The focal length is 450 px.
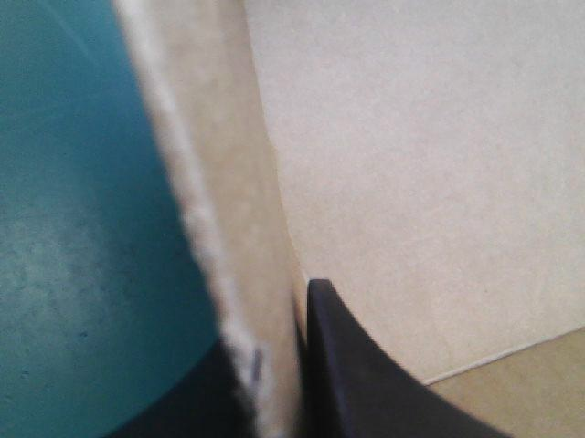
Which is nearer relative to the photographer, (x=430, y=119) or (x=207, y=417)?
(x=207, y=417)

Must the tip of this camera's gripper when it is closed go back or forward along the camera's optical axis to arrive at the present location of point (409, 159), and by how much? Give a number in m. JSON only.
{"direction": "forward", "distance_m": 0.061}

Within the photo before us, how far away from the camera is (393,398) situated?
6.7 centimetres

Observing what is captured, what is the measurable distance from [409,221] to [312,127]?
5.6 cm

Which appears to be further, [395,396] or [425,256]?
[425,256]

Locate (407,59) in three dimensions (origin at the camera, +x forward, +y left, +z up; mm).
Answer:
(175, -45, 53)

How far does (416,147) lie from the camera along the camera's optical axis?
18.0 cm

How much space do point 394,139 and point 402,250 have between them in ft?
0.151

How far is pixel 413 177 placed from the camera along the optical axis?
182 millimetres

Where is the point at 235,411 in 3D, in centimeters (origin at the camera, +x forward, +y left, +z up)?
(6.4, 0.8, -3.0)

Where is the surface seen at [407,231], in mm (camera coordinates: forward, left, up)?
(185, -48, -14)

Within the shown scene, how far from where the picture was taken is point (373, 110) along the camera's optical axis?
0.177m

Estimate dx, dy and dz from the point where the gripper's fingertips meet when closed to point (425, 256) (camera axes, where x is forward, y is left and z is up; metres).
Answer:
(0.068, -0.055, 0.006)

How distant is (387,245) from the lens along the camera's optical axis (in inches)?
7.28

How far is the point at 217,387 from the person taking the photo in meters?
0.071

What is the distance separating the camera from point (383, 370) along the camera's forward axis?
0.076 m

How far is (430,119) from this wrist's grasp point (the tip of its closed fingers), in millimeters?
102

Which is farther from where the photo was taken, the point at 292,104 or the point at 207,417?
the point at 292,104

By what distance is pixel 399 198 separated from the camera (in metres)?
0.183

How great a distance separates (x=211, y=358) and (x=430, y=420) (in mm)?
38

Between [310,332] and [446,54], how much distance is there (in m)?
0.126

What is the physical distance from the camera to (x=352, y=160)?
0.178 m
